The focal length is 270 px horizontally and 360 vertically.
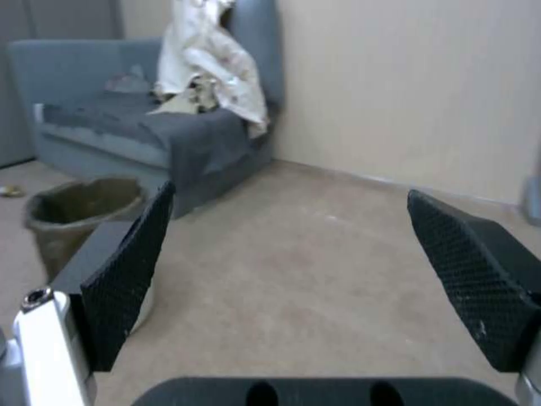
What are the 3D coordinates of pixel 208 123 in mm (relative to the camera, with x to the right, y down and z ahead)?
(-258, -246, 1125)

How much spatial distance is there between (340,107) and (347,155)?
0.610 feet

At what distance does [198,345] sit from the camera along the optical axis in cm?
61.5

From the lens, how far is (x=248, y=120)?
4.182 ft

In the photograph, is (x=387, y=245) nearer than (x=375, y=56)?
Yes

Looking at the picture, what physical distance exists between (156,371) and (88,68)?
177.5 cm

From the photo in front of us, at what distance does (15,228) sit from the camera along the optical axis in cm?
107.9

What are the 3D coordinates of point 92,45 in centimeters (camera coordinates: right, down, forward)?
(-116.1, -77.1, 176.3)

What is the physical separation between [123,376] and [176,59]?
1.23 meters

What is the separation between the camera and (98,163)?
130.6 centimetres

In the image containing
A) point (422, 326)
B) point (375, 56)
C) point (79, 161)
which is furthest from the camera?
point (79, 161)

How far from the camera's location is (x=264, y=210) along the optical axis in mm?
1152

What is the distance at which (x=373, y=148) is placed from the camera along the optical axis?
4.411ft

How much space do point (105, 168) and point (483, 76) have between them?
5.359ft

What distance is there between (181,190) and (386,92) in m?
0.96

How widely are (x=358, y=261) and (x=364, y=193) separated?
18.19 inches

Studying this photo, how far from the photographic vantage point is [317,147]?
1.49 metres

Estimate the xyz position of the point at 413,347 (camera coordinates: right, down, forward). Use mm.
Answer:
(322, 243, 618)

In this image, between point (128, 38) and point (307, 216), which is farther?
point (128, 38)

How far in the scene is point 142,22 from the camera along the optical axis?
6.370 ft

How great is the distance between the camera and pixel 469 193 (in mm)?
1188

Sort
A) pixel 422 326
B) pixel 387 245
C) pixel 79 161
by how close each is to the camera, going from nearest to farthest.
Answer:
pixel 422 326 < pixel 387 245 < pixel 79 161

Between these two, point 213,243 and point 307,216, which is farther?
point 307,216
